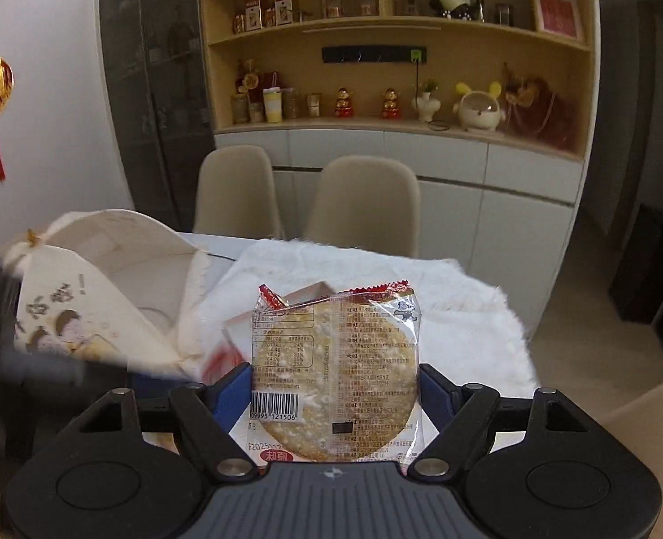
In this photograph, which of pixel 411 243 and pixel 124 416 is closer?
pixel 124 416

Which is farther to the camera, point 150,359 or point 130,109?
point 130,109

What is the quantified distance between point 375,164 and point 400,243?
11.39 inches

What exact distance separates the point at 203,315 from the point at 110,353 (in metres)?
0.214

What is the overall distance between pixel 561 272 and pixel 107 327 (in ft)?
8.675

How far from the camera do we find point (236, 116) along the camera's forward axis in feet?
5.261

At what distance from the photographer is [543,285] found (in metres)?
1.349

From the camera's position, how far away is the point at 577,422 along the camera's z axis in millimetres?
62

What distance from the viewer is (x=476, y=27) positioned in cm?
97.4

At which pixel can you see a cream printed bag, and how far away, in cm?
(100,301), 46.9 cm

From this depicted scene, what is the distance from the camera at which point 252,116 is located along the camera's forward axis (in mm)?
1569

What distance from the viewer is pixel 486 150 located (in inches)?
45.80

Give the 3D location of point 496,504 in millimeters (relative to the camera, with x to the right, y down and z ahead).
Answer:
(29, 40, 42)

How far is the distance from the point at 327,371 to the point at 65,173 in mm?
2146

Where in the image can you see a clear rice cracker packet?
(335, 373)

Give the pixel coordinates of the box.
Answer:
(311, 294)

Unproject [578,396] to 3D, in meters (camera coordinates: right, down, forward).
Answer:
(1.233, 0.607, 1.238)

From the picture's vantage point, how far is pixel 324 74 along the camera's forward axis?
1.455m

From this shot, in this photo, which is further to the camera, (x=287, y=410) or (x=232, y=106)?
(x=232, y=106)

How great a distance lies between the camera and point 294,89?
4.888 ft
